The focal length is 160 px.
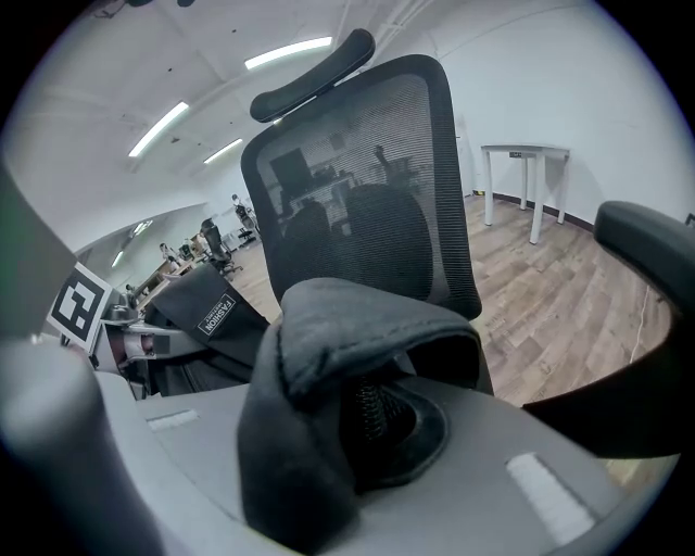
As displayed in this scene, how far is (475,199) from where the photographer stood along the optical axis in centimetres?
197.0

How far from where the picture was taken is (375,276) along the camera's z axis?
312mm

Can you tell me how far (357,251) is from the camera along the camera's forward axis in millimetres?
308

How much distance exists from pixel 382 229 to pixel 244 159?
0.446 meters

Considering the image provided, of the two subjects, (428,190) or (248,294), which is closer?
(428,190)

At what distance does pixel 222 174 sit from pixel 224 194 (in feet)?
2.159

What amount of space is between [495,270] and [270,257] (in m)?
1.300

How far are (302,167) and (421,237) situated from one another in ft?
0.936

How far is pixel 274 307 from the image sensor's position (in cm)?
149.0

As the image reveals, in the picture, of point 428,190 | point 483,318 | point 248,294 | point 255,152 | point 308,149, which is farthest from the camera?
point 248,294

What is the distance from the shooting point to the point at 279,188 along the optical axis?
13.48 inches

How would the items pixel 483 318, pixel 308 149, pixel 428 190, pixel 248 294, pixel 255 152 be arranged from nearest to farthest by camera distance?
1. pixel 428 190
2. pixel 308 149
3. pixel 255 152
4. pixel 483 318
5. pixel 248 294

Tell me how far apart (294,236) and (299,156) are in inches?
7.11

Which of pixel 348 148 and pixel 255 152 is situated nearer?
pixel 348 148

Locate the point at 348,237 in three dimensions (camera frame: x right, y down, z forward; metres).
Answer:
(0.000, -0.079, 0.306)

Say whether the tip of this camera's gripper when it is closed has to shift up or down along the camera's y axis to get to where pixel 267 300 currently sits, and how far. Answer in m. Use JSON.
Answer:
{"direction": "down", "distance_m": 0.175}

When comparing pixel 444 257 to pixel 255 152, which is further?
pixel 255 152

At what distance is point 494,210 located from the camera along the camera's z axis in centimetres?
153.6

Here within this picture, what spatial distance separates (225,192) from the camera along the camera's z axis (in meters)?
4.139

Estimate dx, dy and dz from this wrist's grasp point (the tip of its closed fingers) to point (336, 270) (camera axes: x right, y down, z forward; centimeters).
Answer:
(-1.8, -7.0, 23.2)

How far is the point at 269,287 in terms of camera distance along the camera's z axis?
6.250 feet

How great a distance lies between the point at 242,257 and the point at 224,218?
2.012 metres

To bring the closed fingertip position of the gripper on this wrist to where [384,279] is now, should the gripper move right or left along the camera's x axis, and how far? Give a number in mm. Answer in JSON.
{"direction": "right", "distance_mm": 77}

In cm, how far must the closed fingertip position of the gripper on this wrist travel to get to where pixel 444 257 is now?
23.7

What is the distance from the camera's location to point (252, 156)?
354mm

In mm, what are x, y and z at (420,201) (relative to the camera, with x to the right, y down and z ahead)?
(117, -125, 238)

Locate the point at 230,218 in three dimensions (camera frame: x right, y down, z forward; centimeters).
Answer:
(-387.6, -199.5, 458.6)
